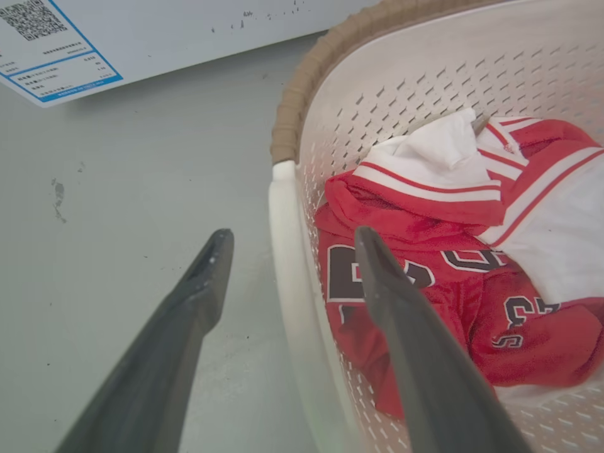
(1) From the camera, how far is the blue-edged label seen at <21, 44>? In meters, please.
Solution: I'd say 0.205 m.
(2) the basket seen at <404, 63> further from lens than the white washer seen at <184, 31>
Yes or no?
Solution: no
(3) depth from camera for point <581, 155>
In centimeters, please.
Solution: Around 21.8 cm.
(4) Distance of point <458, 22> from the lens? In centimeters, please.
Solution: It's roughly 15.4 cm from the lens.
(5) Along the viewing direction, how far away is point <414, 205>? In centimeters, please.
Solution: Point <414, 205> sits about 23.0 cm away.
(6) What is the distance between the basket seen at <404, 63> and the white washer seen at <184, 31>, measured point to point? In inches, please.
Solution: It's about 6.9 in.
